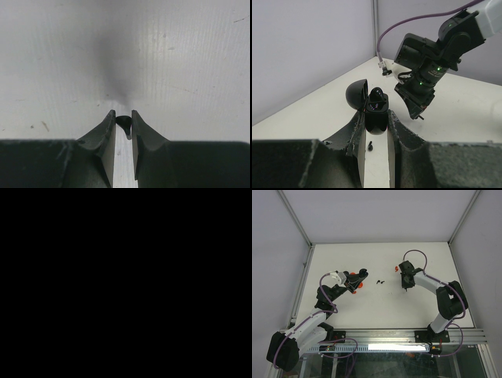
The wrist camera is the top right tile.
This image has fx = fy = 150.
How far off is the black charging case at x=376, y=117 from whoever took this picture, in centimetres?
12.7
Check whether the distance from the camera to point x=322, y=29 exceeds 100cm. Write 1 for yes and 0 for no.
0
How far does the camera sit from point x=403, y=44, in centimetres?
32.6
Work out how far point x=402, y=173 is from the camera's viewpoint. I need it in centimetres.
5.8
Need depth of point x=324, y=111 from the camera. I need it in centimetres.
55.5
